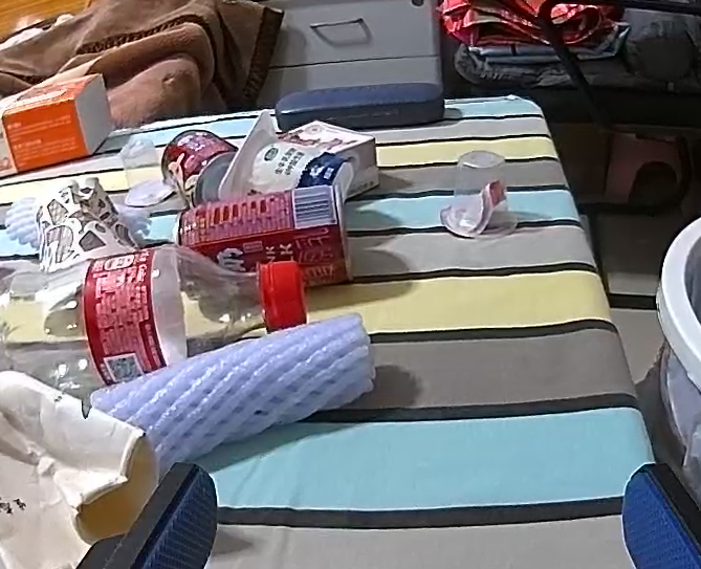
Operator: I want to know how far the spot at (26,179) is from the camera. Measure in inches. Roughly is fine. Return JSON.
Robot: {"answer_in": 22}
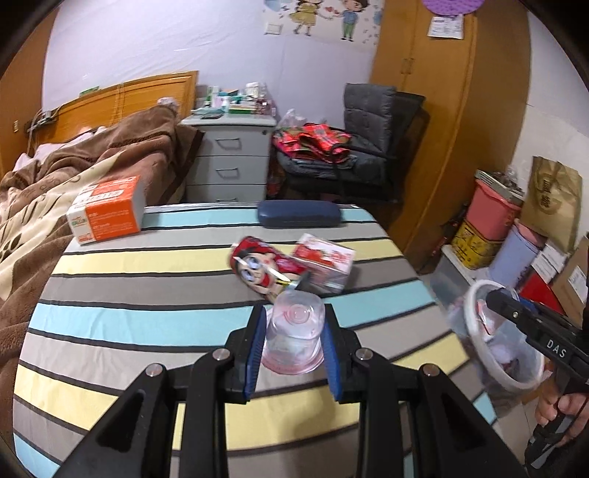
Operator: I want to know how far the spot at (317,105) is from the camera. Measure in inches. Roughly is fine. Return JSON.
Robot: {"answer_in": 46}
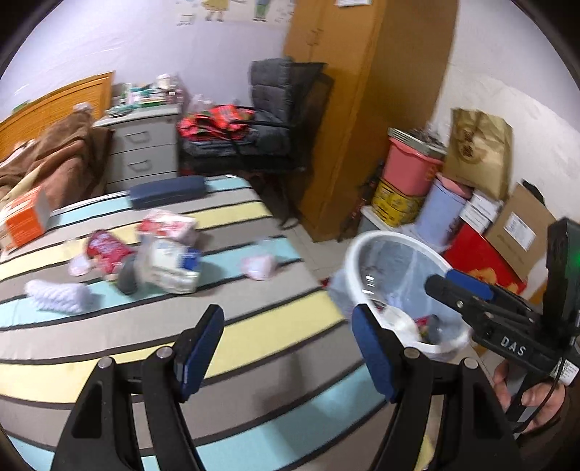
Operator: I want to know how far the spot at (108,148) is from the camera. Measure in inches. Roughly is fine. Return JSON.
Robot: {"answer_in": 25}
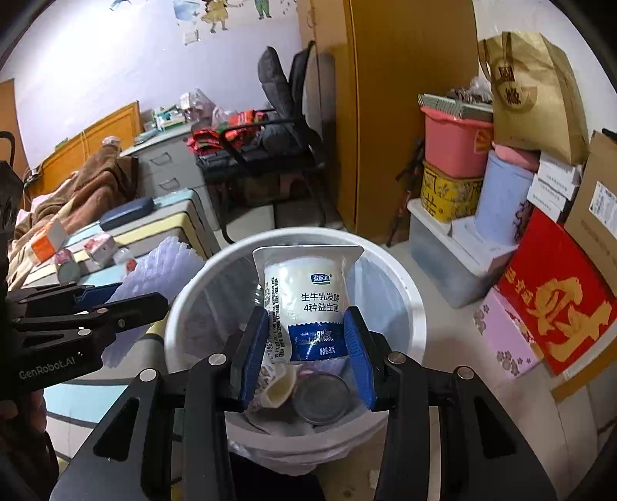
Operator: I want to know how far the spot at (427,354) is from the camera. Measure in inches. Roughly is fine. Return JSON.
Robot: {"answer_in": 24}
